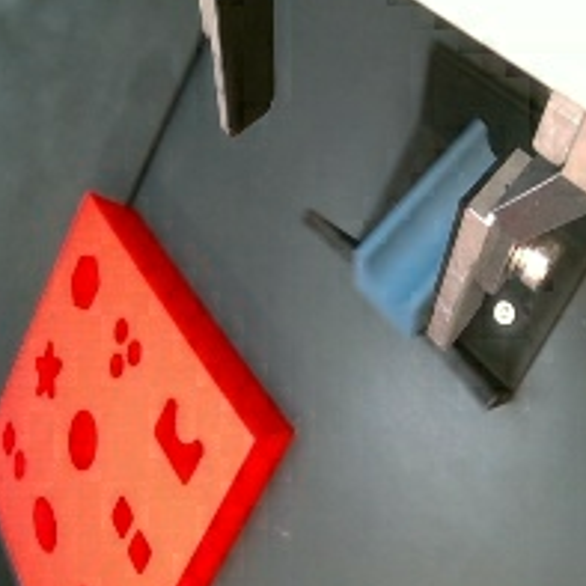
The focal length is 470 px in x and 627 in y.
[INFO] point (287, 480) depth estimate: 33 cm
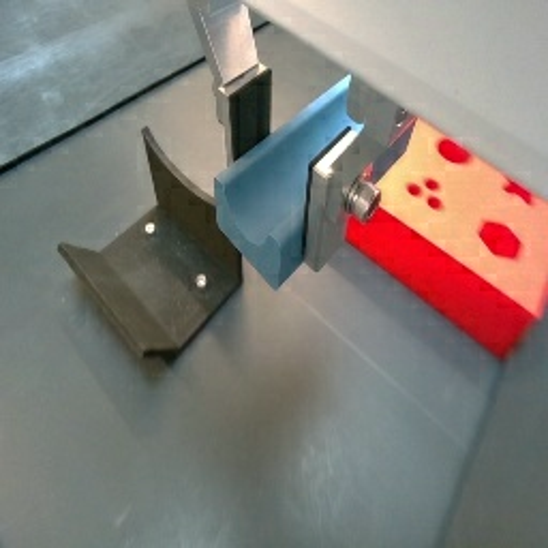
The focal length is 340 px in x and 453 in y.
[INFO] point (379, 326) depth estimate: 29 cm
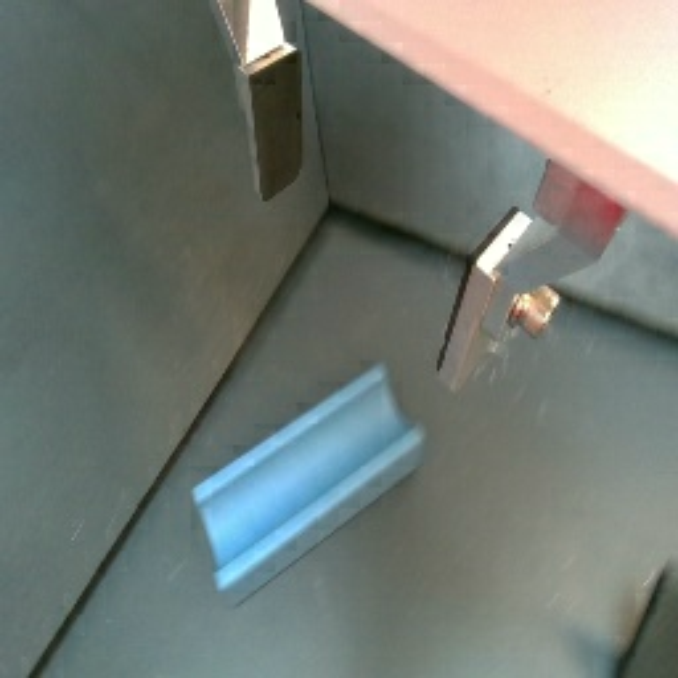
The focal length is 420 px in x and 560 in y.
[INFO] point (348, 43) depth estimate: 28 cm
